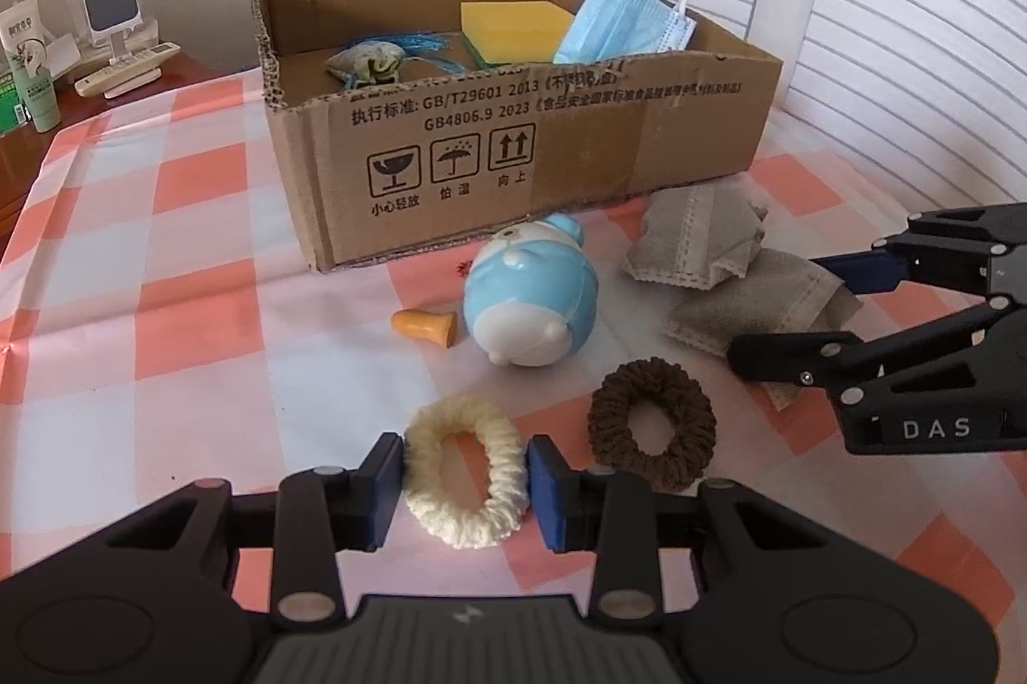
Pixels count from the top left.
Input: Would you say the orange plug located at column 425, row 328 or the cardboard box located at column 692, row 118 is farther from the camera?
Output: the cardboard box
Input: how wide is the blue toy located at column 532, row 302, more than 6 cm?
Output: no
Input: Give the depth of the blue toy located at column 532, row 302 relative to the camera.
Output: around 16.2 cm
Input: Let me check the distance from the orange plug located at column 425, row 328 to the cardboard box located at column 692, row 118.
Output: around 15.9 cm
